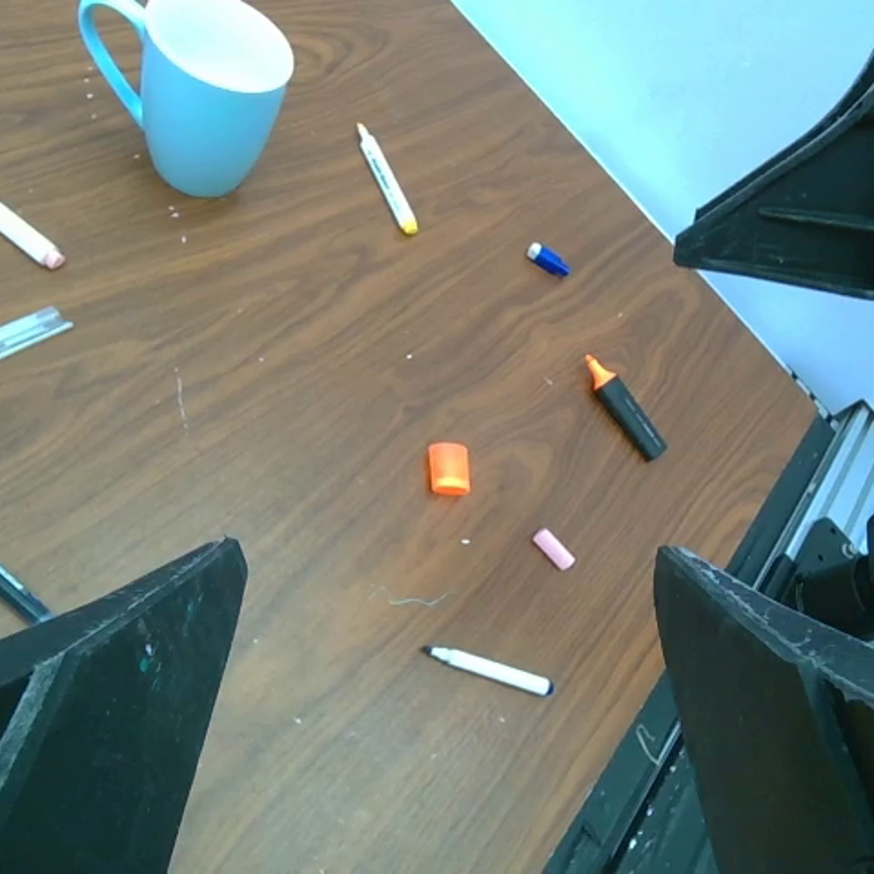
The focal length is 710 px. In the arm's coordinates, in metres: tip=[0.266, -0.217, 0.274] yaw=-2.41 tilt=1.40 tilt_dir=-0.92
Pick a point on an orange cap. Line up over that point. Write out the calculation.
Orange cap: pixel (447, 456)
Where the gripper would land: (232, 737)
Error right in the picture ~ 0.104 m
Error up in the picture ~ 0.178 m
Picture right, in the arm's axes = (cos(yaw), sin(yaw)) = (cos(-2.41), sin(-2.41)) = (-0.744, -0.668)
Picture up, in the arm's axes = (-sin(yaw), cos(yaw)) = (0.668, -0.744)
Move = error right * picture right + error up * picture up = 0.104 * (-0.744, -0.668) + 0.178 * (0.668, -0.744) = (0.042, -0.202) m
Target = tip + move = (0.266, -0.217) + (0.042, -0.202) = (0.308, -0.419) m
Length of the move = sqrt(0.042**2 + (-0.202)**2) = 0.206 m
Lined up already (within 0.02 m)? 0.206 >= 0.02, so no
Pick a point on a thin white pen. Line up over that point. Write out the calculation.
Thin white pen: pixel (459, 660)
Where the gripper would land: (232, 737)
Error right in the picture ~ 0.121 m
Error up in the picture ~ 0.050 m
Picture right, in the arm's axes = (cos(yaw), sin(yaw)) = (cos(-2.41), sin(-2.41)) = (-0.744, -0.668)
Picture up, in the arm's axes = (-sin(yaw), cos(yaw)) = (0.668, -0.744)
Move = error right * picture right + error up * picture up = 0.121 * (-0.744, -0.668) + 0.050 * (0.668, -0.744) = (-0.057, -0.118) m
Target = tip + move = (0.266, -0.217) + (-0.057, -0.118) = (0.209, -0.335) m
Length of the move = sqrt((-0.057)**2 + (-0.118)**2) = 0.131 m
Lined up already (within 0.02 m)? 0.131 >= 0.02, so no
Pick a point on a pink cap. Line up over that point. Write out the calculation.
Pink cap: pixel (543, 538)
Where the gripper would land: (232, 737)
Error right in the picture ~ 0.180 m
Error up in the picture ~ 0.138 m
Picture right, in the arm's axes = (cos(yaw), sin(yaw)) = (cos(-2.41), sin(-2.41)) = (-0.744, -0.668)
Picture up, in the arm's axes = (-sin(yaw), cos(yaw)) = (0.668, -0.744)
Move = error right * picture right + error up * picture up = 0.180 * (-0.744, -0.668) + 0.138 * (0.668, -0.744) = (-0.042, -0.223) m
Target = tip + move = (0.266, -0.217) + (-0.042, -0.223) = (0.224, -0.440) m
Length of the move = sqrt((-0.042)**2 + (-0.223)**2) = 0.227 m
Lined up already (within 0.02 m)? 0.227 >= 0.02, so no
